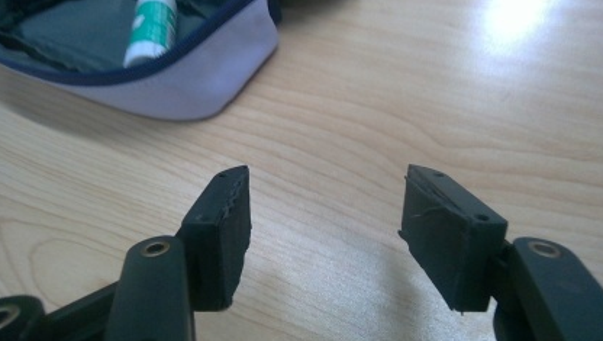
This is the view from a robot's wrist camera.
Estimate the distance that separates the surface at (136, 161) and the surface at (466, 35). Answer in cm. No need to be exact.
21
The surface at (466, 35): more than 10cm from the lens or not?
Yep
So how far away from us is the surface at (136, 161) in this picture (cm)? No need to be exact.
16
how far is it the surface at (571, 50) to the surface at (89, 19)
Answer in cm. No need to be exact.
34
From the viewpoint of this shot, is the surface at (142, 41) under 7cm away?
Nope
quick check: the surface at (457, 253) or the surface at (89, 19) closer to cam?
surface at (457, 253)
